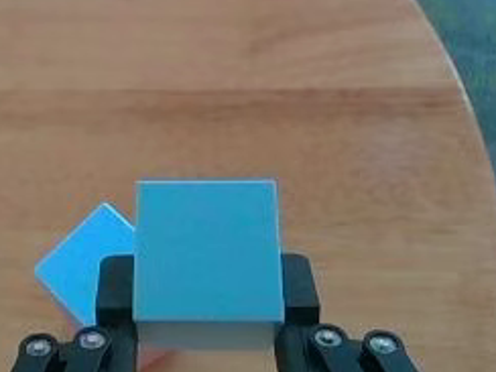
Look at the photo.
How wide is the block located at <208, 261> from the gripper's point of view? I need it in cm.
3.0 centimetres
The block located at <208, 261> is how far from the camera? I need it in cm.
16.4 centimetres
